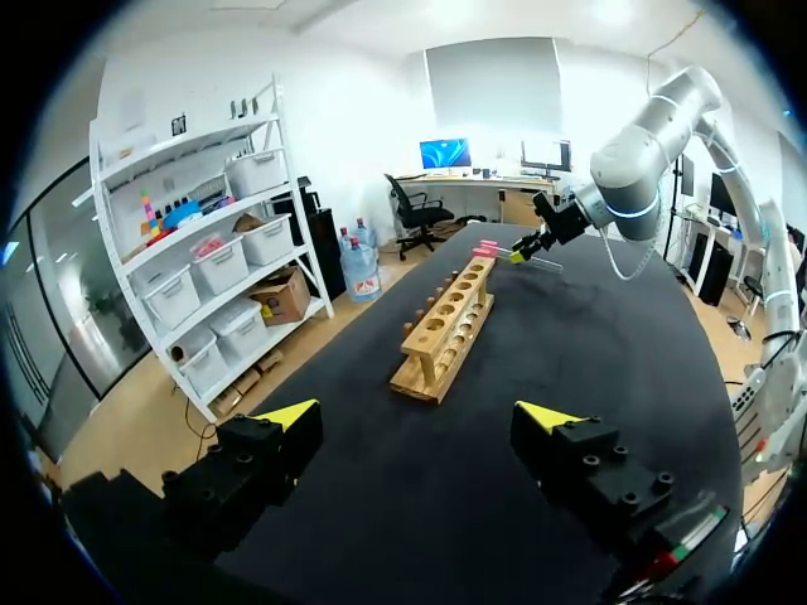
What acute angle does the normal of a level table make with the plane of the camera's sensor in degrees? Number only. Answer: 31
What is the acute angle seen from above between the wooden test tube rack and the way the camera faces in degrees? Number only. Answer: 36
